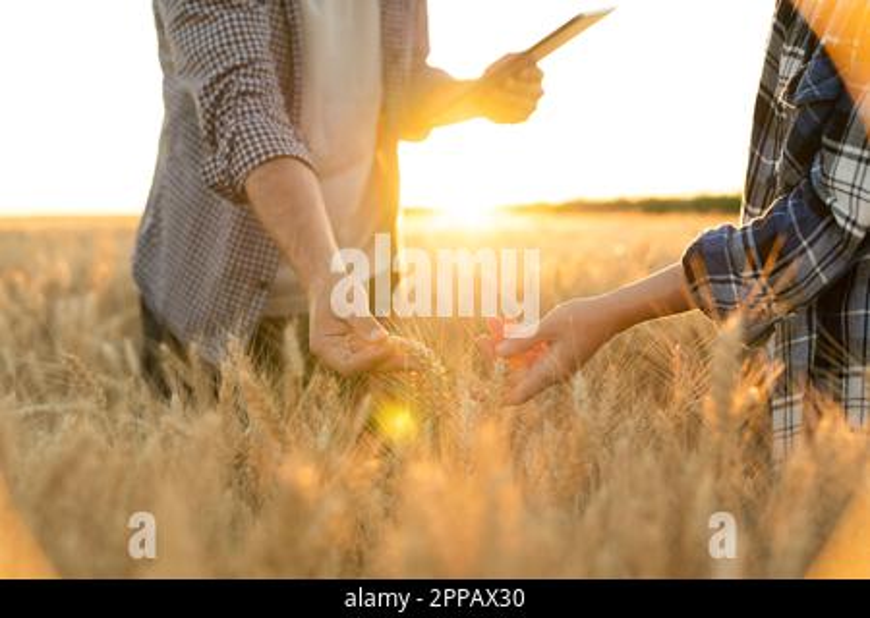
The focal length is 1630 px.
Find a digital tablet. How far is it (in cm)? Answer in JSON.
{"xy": [538, 51], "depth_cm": 192.7}
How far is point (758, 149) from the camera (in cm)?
173.0
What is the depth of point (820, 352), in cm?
163.9
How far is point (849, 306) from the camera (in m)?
1.606
